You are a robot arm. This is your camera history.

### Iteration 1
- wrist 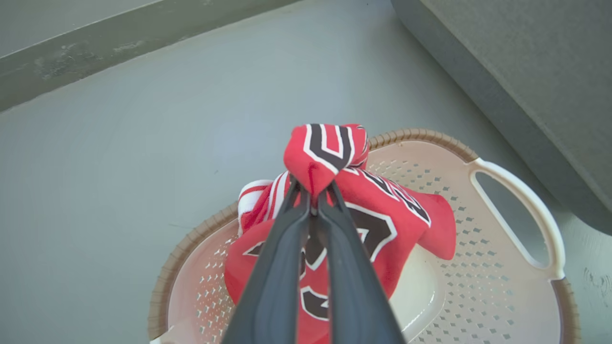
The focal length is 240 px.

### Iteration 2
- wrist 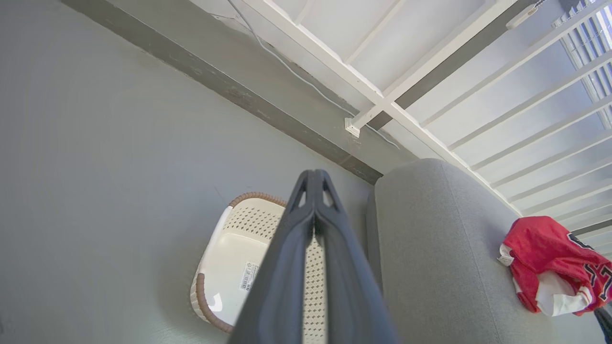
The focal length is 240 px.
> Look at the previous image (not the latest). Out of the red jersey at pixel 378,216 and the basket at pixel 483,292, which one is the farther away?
The basket
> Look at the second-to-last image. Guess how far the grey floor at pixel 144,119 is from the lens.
33.4 centimetres
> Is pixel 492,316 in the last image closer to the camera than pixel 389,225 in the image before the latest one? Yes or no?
No
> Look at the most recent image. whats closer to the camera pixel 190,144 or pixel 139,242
Pixel 139,242
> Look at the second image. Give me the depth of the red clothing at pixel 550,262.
41.1 centimetres
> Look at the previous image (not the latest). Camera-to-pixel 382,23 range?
46.2 centimetres
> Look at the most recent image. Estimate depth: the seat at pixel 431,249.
50.7 centimetres
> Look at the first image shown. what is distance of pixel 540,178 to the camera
29.2 centimetres
